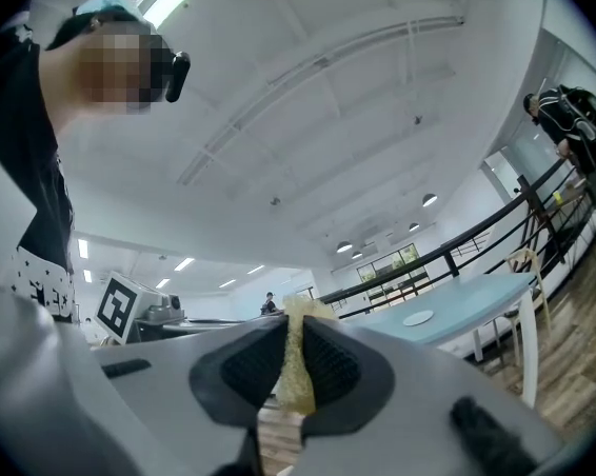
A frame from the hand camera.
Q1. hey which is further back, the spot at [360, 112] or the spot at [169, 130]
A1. spot at [360, 112]

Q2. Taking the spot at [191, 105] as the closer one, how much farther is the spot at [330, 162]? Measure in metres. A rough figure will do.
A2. 2.1

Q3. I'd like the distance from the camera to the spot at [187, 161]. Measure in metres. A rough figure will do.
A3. 2.0

